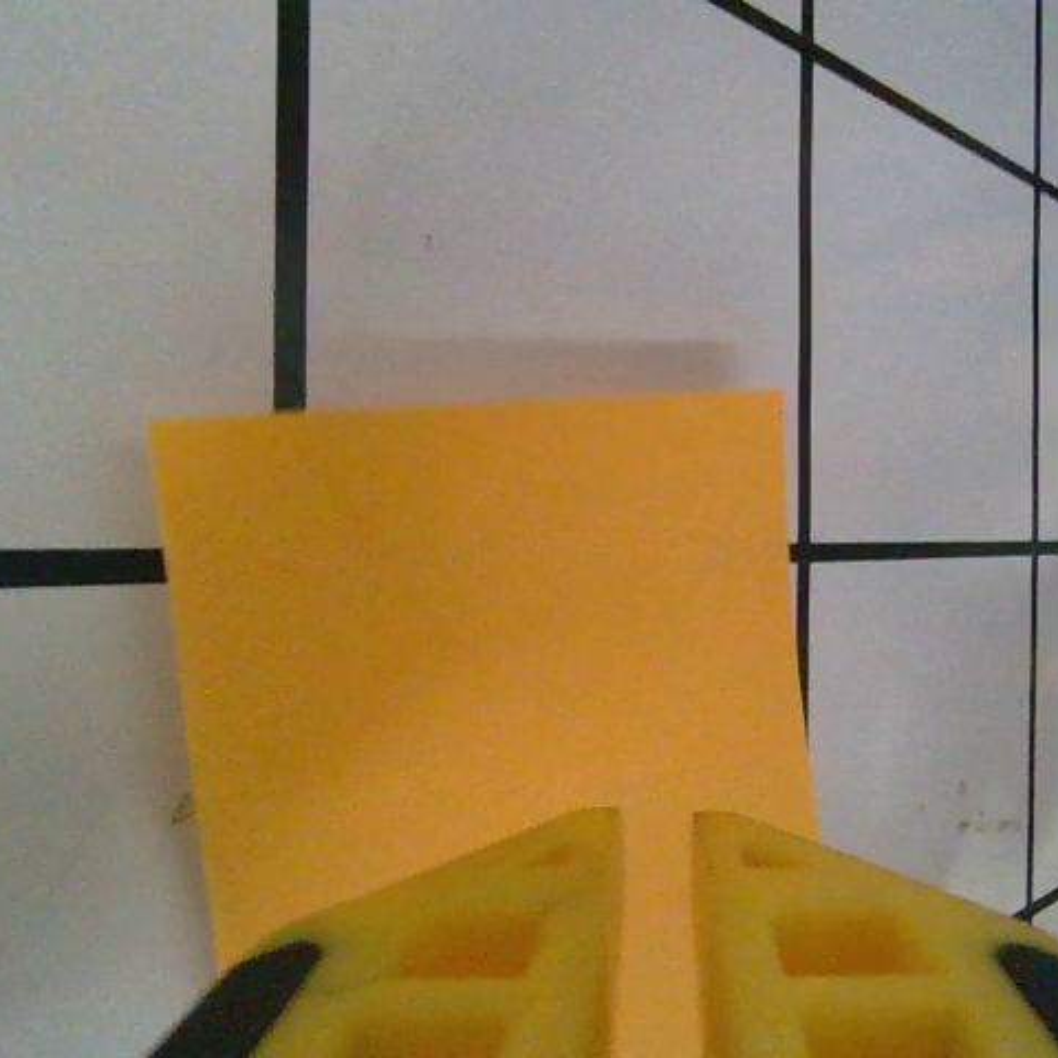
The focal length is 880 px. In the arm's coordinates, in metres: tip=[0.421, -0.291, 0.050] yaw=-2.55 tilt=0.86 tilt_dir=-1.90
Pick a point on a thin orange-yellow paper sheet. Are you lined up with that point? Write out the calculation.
Thin orange-yellow paper sheet: at (477, 622)
Spot straight below the gripper: (468, 782)
Offset right in the picture ≈ 0.001 m
Offset up in the picture ≈ 0.022 m
Picture right, in the arm's axes = (cos(yaw), sin(yaw)) = (cos(-2.55), sin(-2.55)) = (-0.830, -0.558)
Picture up, in the arm's axes = (-sin(yaw), cos(yaw)) = (0.558, -0.830)
Move = offset right * picture right + offset up * picture up = 0.001 * (-0.830, -0.558) + 0.022 * (0.558, -0.830) = (0.011, -0.019) m
New position = tip + move = (0.421, -0.291) + (0.011, -0.019) = (0.432, -0.310) m
Length of the move = sqrt(0.011^2 + (-0.019)^2) = 0.022 m
Lined up (within 0.02 m)? 0.022 >= 0.02, so no
